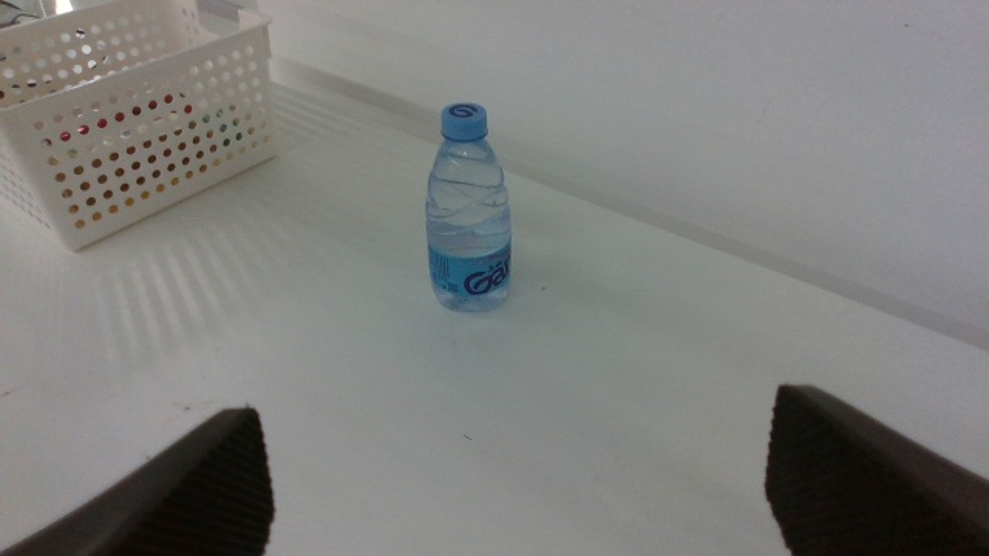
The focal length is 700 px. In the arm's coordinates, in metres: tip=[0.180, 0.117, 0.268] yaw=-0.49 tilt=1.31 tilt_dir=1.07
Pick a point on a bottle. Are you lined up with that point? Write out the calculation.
Bottle: pixel (469, 216)
Going straight down, the gripper lands: below the image
Error right in the image ≈ -0.019 m
Error up in the image ≈ 0.366 m
Image right, in the arm's axes = (cos(yaw), sin(yaw)) = (cos(-0.49), sin(-0.49)) = (0.882, -0.471)
Image up, in the arm's axes = (-sin(yaw), cos(yaw)) = (0.471, 0.882)
Move = error right × image right + error up × image up = -0.019 × (0.882, -0.471) + 0.366 × (0.471, 0.882) = (0.156, 0.332) m
Target = tip + move = (0.180, 0.117) + (0.156, 0.332) = (0.336, 0.449) m
Distance to move = √(0.156² + 0.332²) = 0.367 m
Lined up (within 0.02 m)? 0.367 ≥ 0.02, so no
